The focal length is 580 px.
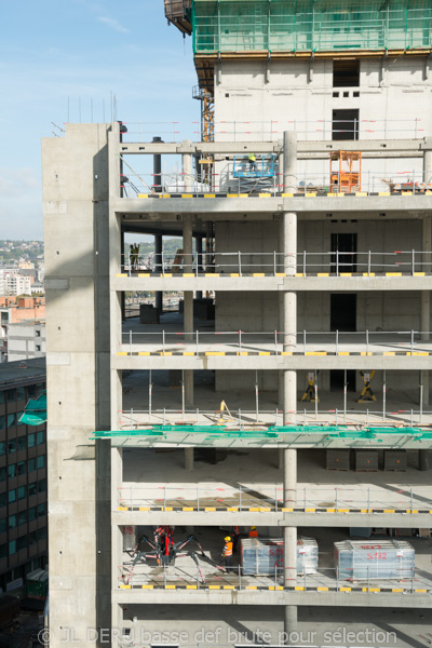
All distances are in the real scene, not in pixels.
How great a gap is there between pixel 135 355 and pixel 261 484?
6995mm

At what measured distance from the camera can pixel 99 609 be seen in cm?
2134

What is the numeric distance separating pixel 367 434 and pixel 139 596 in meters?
9.43

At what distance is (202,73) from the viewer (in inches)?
1083

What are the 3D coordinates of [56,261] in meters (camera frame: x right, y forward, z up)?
(-5.66, 20.55, 2.21)

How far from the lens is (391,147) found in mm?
20797

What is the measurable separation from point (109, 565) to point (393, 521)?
1026 cm

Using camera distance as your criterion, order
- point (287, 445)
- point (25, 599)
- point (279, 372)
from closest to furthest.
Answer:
point (287, 445) → point (279, 372) → point (25, 599)

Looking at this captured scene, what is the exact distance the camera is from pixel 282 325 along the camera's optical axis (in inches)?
789

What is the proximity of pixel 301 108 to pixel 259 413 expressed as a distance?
12607 mm

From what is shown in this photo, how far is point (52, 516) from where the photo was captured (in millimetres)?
21234

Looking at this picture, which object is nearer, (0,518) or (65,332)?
(65,332)

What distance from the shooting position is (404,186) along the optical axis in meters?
22.2

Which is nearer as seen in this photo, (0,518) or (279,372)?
(279,372)

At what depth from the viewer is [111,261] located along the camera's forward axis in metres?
19.5

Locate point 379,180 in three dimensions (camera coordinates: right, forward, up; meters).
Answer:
(6.84, 24.14, 5.98)

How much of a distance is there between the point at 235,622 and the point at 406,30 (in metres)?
23.9

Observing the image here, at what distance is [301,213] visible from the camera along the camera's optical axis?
20.7 meters

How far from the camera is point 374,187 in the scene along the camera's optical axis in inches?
947

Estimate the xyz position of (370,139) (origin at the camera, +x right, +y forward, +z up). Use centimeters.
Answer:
(610, 2275, 725)

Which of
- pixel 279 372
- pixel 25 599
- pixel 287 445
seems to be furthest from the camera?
pixel 25 599

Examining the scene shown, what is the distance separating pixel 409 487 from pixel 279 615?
22.5ft
